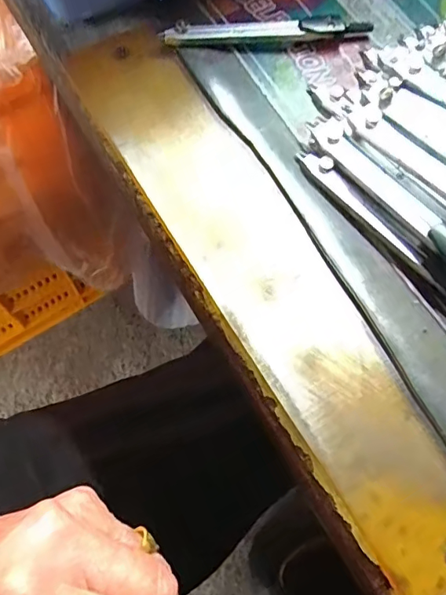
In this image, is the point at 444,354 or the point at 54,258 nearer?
the point at 444,354

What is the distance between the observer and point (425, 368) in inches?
7.52

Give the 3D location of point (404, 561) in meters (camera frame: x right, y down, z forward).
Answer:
(0.064, 0.094, 0.169)

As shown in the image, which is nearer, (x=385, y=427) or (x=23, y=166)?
(x=385, y=427)

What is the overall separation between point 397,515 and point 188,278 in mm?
124

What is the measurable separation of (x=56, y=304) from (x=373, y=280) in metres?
0.714

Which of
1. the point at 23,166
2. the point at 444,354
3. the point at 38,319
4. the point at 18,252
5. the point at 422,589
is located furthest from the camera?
the point at 38,319

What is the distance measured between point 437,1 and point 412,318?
19.9 centimetres

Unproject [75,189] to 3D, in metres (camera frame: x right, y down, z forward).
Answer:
(-0.165, -0.121, 0.537)

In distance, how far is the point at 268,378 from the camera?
185mm

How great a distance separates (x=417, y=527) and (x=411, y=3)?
27.3cm

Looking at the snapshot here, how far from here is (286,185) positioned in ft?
0.719

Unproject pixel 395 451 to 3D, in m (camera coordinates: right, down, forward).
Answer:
(0.066, 0.059, 0.183)

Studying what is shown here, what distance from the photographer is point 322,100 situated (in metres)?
0.241

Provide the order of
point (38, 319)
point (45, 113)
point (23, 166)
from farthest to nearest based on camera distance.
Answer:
1. point (38, 319)
2. point (23, 166)
3. point (45, 113)

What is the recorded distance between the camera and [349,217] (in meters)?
0.220

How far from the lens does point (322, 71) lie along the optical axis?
25.2 centimetres

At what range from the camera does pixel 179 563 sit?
0.329 meters

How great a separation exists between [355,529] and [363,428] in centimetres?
3.6

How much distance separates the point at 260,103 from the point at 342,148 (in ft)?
0.165

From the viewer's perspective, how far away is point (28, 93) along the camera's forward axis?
0.412m

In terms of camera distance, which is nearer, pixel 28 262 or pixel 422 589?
pixel 422 589

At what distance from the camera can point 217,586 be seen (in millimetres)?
715
